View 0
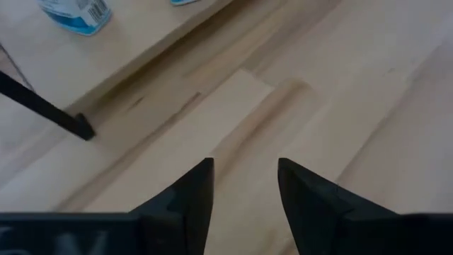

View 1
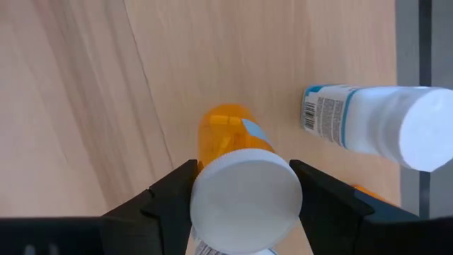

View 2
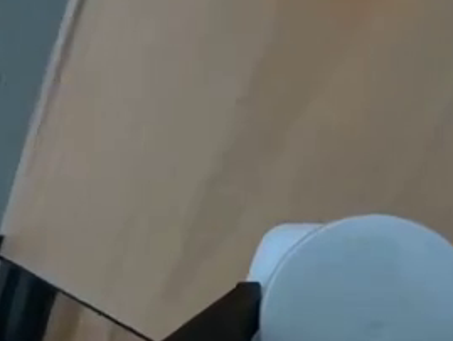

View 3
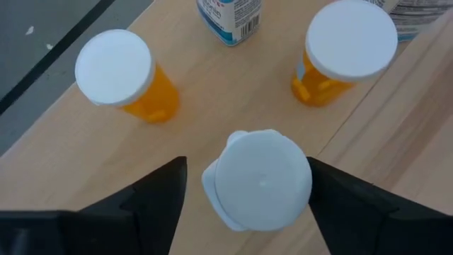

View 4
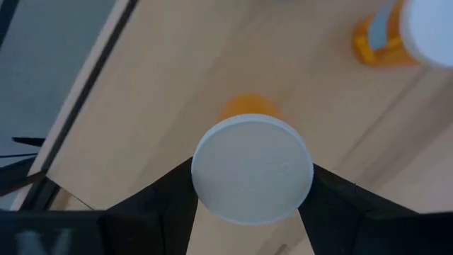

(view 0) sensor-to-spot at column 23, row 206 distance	20 cm
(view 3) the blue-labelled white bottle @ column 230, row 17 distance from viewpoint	15 cm
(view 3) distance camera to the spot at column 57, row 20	124 cm
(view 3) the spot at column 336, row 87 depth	13 cm
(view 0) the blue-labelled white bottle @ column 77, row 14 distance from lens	18 cm
